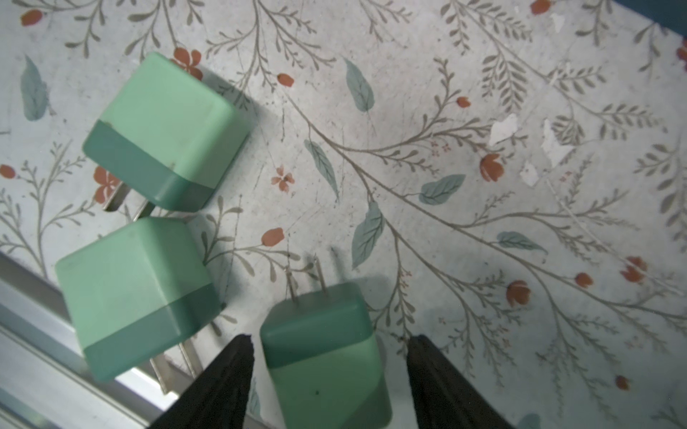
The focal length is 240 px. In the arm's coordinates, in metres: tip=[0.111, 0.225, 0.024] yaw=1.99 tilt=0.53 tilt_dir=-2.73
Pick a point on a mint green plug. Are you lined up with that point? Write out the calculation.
Mint green plug: pixel (323, 356)
Where the gripper would land: (337, 349)
Gap right in the picture: about -0.005 m
Gap up in the picture: about 0.002 m
Picture right, in the arm's axes = (cos(yaw), sin(yaw)) = (cos(1.99), sin(1.99)) = (-0.407, 0.913)
Picture up, in the arm's axes = (-sin(yaw), cos(yaw)) = (-0.913, -0.407)
Move = gap right * picture right + gap up * picture up = -0.005 * (-0.407, 0.913) + 0.002 * (-0.913, -0.407) = (0.000, -0.005) m
Target = tip + move = (0.111, 0.225) + (0.000, -0.005) = (0.111, 0.220) m
Length of the move = sqrt(0.000^2 + (-0.005)^2) = 0.005 m
Lined up (within 0.02 m)? 0.005 < 0.02, so yes
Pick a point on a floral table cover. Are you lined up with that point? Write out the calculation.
Floral table cover: pixel (482, 223)
Where the gripper would land: (337, 349)
Gap right in the picture: about 0.070 m
Gap up in the picture: about 0.047 m
Picture right, in the arm's axes = (cos(yaw), sin(yaw)) = (cos(1.99), sin(1.99)) = (-0.407, 0.913)
Picture up, in the arm's axes = (-sin(yaw), cos(yaw)) = (-0.913, -0.407)
Move = gap right * picture right + gap up * picture up = 0.070 * (-0.407, 0.913) + 0.047 * (-0.913, -0.407) = (-0.071, 0.045) m
Target = tip + move = (0.111, 0.225) + (-0.071, 0.045) = (0.040, 0.270) m
Length of the move = sqrt((-0.071)^2 + 0.045^2) = 0.084 m
Lined up (within 0.02 m)? 0.084 >= 0.02, so no
